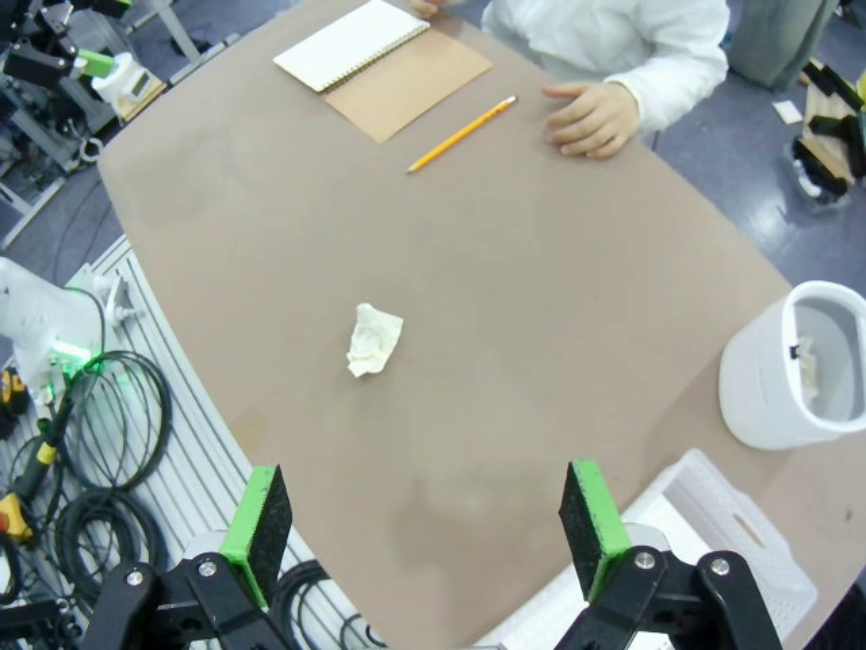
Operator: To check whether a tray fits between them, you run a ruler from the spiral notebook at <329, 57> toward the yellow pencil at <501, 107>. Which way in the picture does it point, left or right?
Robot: right
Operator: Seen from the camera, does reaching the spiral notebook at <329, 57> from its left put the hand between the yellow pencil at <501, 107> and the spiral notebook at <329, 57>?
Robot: no
